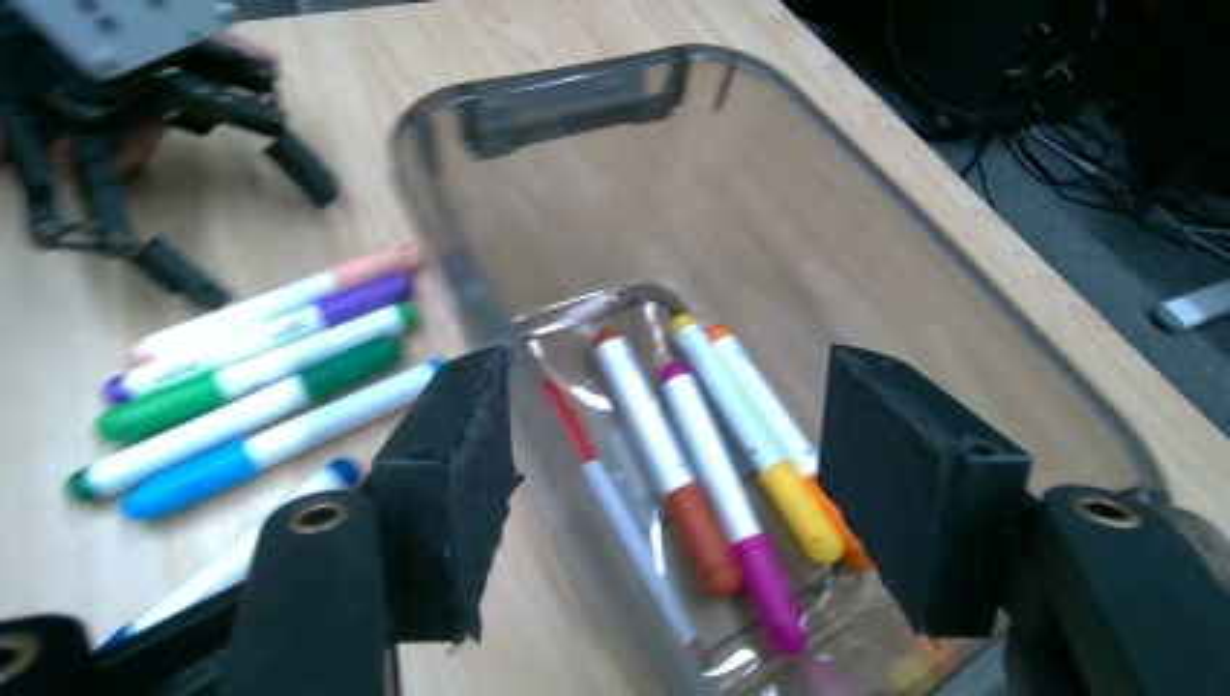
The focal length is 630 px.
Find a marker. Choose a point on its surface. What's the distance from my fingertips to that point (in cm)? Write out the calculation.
Where the fingertips would meet: at (663, 385), depth ≈ 11.2 cm
Marker: at (633, 398), depth ≈ 29.3 cm
Forward = object depth − fingertip depth = 29.3 − 11.2 = 18.1 cm
Right of the fingertips ≈ 0.0 cm
Down from the fingertips ≈ 1.7 cm
Total distance = √(forward² + right² + down²) = √(18.1² + 0.0² + 1.7²) = 18.2 cm
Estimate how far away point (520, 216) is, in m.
0.278
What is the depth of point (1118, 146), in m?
1.726
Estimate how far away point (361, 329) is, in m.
0.295
